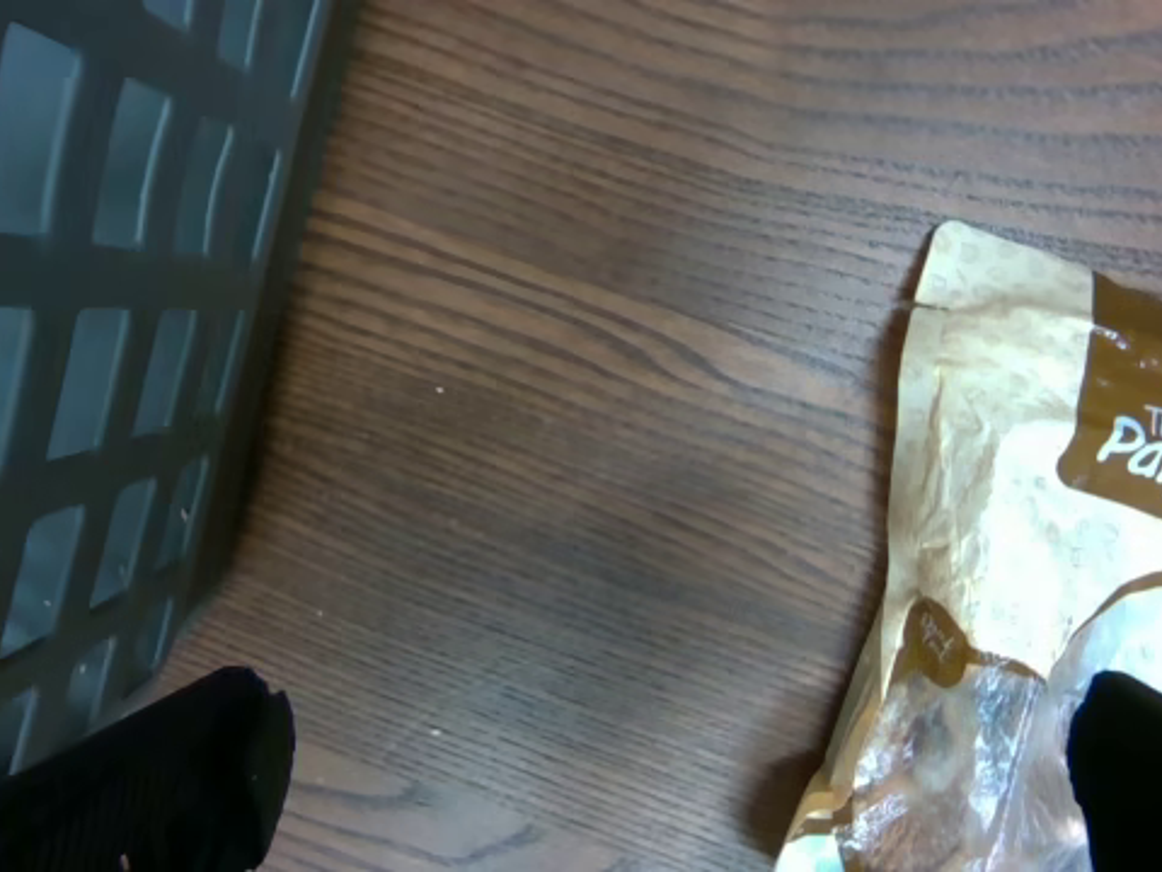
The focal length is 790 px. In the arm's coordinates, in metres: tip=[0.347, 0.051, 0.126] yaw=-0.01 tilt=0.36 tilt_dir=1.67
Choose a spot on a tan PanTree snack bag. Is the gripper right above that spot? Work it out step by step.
Tan PanTree snack bag: at (1160, 497)
Going straight down, the gripper lands at: (669, 507)
Gap right in the picture ≈ 0.123 m
Gap up in the picture ≈ 0.009 m
Picture right, in the arm's axes = (cos(yaw), sin(yaw)) = (cos(-0.01), sin(-0.01)) = (1.000, -0.010)
Picture up, in the arm's axes = (-sin(yaw), cos(yaw)) = (0.010, 1.000)
Move = gap right · picture right + gap up · picture up = 0.123 · (1.000, -0.010) + 0.009 · (0.010, 1.000) = (0.123, 0.008) m
New position = tip + move = (0.347, 0.051) + (0.123, 0.008) = (0.470, 0.059) m
Length of the move = √(0.123² + 0.008²) = 0.123 m
Lined up (within 0.02 m)? 0.123 ≥ 0.02, so no
